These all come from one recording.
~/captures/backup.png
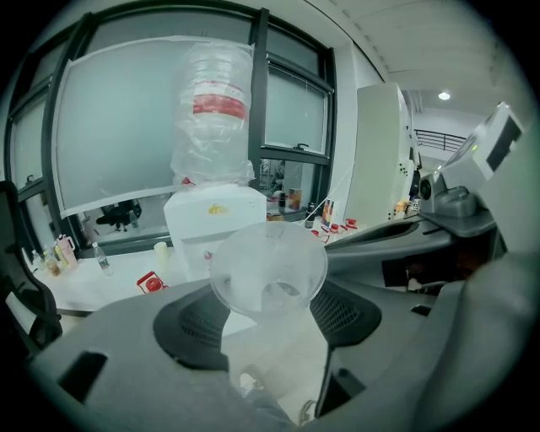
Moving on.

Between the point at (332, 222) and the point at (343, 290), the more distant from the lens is the point at (332, 222).
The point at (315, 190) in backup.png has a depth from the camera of 1.505 m.
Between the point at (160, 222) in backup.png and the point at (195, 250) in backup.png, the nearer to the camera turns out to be the point at (195, 250) in backup.png.
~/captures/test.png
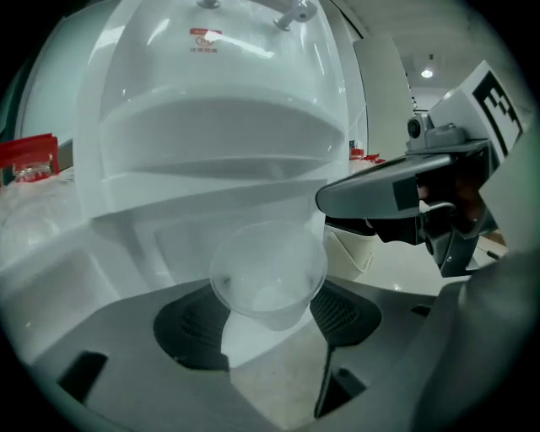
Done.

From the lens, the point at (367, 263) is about 0.366 m away.
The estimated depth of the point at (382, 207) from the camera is 0.061 m.
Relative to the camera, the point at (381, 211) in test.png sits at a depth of 0.062 m.
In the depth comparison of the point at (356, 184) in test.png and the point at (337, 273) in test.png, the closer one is the point at (356, 184) in test.png.
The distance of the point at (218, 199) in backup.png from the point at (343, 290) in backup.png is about 0.333 m.
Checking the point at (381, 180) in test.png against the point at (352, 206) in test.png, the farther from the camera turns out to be the point at (352, 206) in test.png.
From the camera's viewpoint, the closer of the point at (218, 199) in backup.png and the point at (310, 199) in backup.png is the point at (218, 199) in backup.png.
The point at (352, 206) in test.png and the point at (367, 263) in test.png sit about 0.439 m from each other.
